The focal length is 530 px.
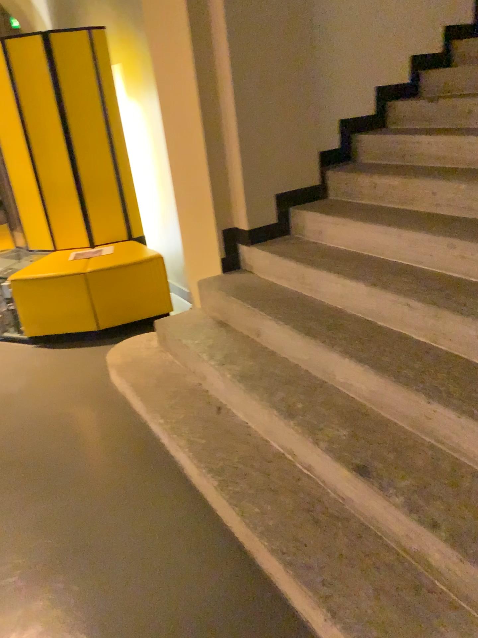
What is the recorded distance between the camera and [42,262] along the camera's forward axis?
3.74 m

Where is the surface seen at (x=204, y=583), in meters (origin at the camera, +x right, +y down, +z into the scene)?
(-0.11, 0.85, 1.67)

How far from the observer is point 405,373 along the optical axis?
6.00 ft

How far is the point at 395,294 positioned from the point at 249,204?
3.79 feet

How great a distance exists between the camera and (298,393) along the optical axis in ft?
6.86

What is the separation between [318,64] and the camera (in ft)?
10.2

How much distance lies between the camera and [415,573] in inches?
56.9

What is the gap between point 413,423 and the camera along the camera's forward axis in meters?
1.75

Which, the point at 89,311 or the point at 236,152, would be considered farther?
the point at 89,311

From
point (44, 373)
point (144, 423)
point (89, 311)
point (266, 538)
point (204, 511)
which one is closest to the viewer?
point (266, 538)

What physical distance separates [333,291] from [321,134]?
1.25m

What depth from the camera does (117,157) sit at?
12.6 ft

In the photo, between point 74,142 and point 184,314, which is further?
point 74,142

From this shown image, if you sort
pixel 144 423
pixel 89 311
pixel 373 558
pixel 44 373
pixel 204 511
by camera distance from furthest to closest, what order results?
pixel 89 311 > pixel 44 373 > pixel 144 423 > pixel 204 511 > pixel 373 558

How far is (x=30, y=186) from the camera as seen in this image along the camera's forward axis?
152 inches

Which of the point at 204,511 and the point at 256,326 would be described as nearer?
the point at 204,511

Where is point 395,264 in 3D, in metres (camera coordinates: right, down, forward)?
(0.72, -0.22, 2.41)

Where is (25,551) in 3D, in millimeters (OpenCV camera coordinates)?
(-755, 846, 1876)

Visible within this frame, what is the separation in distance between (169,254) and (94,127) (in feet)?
3.35

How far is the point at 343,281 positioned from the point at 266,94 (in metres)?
1.18

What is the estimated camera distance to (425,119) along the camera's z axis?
10.3 feet

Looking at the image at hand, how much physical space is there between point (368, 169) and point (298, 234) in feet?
1.81

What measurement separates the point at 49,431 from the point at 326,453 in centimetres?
148
